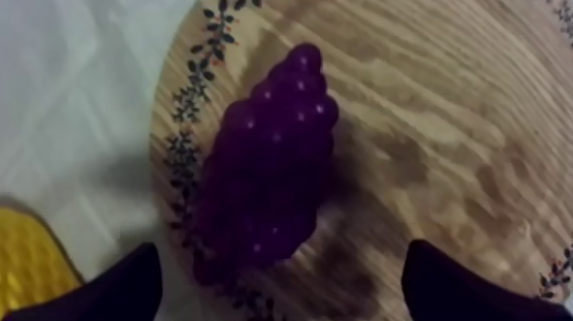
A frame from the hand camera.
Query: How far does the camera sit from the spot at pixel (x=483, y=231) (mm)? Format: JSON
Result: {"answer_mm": 217}
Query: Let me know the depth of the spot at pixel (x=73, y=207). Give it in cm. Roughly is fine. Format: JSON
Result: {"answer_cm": 25}
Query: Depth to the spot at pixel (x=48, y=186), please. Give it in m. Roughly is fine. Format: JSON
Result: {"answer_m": 0.25}
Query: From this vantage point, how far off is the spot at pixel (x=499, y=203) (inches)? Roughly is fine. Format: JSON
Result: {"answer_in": 8}
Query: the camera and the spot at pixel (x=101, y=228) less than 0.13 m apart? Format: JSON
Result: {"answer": false}
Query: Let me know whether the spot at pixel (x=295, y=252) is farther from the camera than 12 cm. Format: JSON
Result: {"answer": true}
